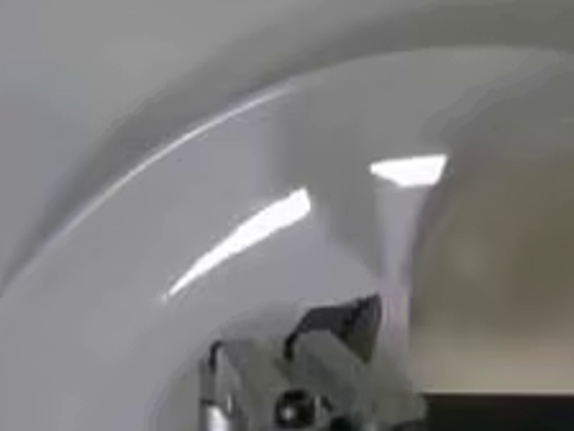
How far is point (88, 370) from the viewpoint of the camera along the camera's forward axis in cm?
25.5

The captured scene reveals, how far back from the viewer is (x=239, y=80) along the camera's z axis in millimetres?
263

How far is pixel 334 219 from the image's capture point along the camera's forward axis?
0.798 ft

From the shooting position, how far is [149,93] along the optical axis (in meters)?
0.269

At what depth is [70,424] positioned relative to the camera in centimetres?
25.8

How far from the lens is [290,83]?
23.4 centimetres

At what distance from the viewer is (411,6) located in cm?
25.1

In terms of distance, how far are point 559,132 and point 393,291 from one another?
65 mm

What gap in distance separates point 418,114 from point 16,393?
0.426 feet

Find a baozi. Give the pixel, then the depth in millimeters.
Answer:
[552,242], 233 millimeters

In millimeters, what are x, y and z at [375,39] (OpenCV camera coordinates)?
(26, -52, 253)

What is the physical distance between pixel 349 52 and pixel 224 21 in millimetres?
39

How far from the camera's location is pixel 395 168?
237 millimetres

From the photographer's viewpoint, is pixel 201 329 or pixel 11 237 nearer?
pixel 201 329

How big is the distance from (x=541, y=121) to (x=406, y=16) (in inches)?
2.16

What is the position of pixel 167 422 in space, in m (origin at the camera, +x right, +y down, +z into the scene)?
(-0.031, 0.056, 0.258)

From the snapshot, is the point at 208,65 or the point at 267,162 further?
the point at 208,65
